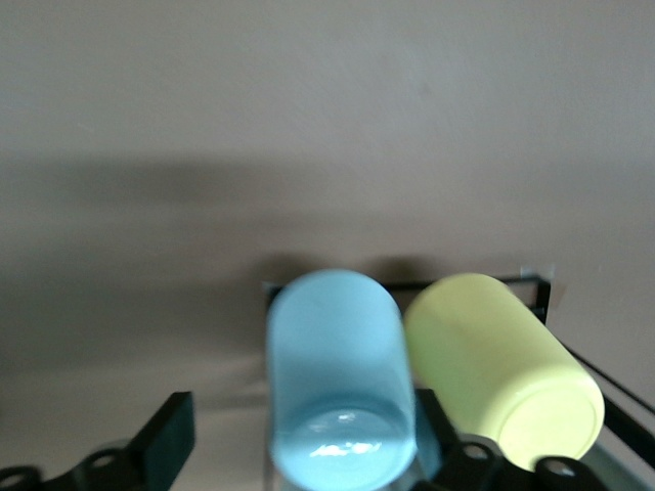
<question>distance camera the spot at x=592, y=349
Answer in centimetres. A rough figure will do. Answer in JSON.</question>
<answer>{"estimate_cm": 37}</answer>
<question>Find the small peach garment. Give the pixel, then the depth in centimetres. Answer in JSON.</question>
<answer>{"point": null, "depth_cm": null}</answer>
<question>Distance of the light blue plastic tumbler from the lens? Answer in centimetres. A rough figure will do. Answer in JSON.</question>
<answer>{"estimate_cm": 16}</answer>
